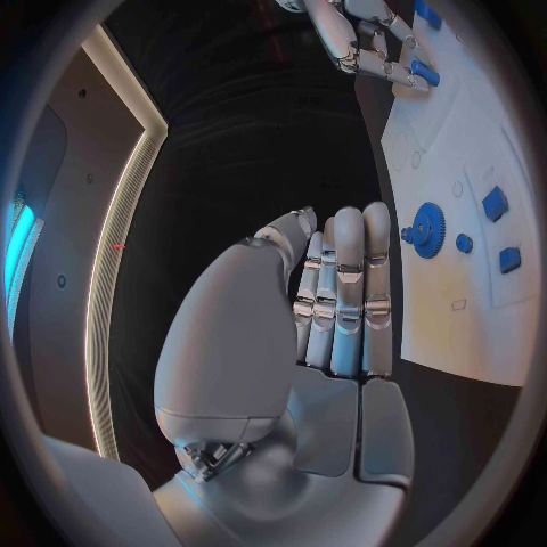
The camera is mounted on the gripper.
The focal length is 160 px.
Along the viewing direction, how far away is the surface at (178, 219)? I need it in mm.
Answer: 902 millimetres
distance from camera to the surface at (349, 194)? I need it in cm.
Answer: 68.8 centimetres
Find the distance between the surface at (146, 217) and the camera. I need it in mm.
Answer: 1001 millimetres
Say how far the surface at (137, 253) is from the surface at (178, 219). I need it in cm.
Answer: 48.8 centimetres
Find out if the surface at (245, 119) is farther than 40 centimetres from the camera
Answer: yes
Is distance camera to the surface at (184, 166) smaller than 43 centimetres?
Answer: no
